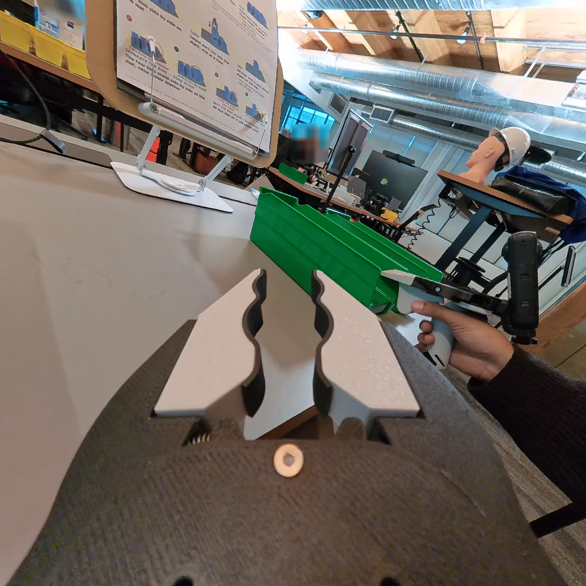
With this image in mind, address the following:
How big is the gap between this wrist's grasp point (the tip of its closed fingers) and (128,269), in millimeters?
210

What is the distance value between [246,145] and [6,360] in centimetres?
50.1

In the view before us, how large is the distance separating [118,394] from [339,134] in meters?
1.627

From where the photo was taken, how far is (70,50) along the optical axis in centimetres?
116.5

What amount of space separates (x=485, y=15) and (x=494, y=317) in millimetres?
4151

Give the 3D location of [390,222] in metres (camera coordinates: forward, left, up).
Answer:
(3.984, -1.580, 1.150)

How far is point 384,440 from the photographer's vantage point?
6.1cm

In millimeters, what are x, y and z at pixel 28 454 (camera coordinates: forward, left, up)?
(120, 129, -79)

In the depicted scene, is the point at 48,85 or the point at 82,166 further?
the point at 48,85

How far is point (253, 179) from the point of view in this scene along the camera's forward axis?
13.813 feet

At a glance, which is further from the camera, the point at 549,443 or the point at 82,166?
the point at 82,166

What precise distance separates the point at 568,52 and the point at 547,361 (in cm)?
404.6

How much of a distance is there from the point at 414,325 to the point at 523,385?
21.0 centimetres

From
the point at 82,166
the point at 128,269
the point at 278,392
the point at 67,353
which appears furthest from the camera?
the point at 82,166

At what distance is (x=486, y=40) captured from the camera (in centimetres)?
303.0

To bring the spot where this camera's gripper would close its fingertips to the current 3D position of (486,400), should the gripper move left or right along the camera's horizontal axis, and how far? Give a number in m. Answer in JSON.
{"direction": "right", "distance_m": 0.244}

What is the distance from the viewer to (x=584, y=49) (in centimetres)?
260.7

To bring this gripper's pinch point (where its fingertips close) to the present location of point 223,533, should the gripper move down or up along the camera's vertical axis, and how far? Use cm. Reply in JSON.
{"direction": "down", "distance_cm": 5.5}

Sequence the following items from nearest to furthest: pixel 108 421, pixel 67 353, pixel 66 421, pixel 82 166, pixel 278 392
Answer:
pixel 108 421
pixel 66 421
pixel 67 353
pixel 278 392
pixel 82 166

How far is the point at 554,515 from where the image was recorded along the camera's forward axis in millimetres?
578

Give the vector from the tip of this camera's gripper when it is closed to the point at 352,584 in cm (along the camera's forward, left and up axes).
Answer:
(-11.6, -0.9, -5.8)

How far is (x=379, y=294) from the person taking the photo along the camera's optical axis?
380 mm

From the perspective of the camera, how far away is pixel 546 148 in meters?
4.715

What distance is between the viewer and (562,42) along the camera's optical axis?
8.799 feet

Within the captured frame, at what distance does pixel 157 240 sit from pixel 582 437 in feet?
1.782

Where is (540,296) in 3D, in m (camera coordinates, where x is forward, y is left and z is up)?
(4.219, -4.239, -0.065)

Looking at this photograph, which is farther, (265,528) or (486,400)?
(486,400)
